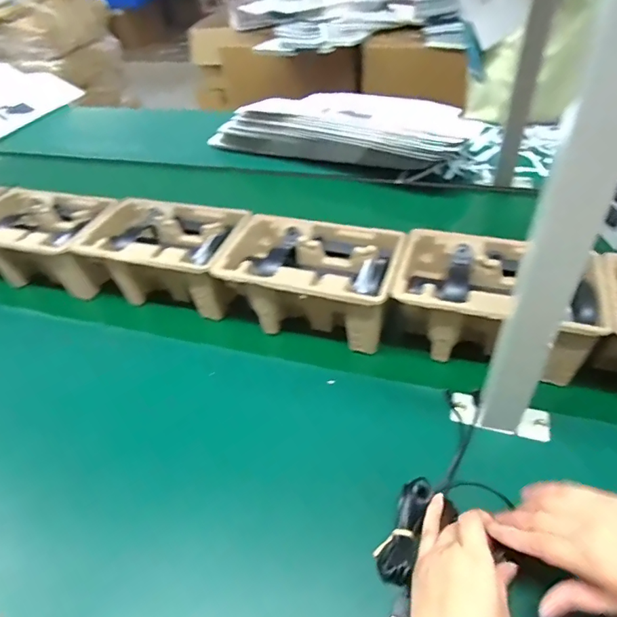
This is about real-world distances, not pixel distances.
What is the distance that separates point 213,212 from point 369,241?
0.829 ft

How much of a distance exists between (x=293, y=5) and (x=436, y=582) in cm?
192.1

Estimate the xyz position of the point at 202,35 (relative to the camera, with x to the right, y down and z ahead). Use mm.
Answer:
(-515, -1324, 2236)

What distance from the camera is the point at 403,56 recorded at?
1513 mm

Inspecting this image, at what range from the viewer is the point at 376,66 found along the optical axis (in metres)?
1.592

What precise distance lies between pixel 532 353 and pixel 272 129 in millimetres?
805

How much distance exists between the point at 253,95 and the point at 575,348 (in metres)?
1.698

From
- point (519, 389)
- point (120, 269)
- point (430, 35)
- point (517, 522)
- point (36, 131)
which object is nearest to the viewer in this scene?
point (517, 522)

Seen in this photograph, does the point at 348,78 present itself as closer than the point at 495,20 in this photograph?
No

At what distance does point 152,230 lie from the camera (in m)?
0.725

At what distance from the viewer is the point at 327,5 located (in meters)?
1.665

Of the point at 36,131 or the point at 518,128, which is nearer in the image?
the point at 518,128

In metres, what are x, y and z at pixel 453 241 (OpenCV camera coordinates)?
(0.189, -0.087, 0.598)

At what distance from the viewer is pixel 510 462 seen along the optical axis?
1.634 ft

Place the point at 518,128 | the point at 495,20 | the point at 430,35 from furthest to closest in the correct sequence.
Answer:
the point at 430,35 > the point at 495,20 > the point at 518,128

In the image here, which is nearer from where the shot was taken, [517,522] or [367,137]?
[517,522]

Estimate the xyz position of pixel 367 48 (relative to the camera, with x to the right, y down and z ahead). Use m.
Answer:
(0.203, -0.891, 1.579)

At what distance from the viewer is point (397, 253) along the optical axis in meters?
0.586

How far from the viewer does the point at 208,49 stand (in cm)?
228.1

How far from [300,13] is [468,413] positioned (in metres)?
1.681

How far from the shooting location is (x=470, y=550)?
13.67 inches

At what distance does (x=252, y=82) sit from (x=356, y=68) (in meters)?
0.421

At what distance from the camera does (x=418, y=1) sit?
59.93 inches
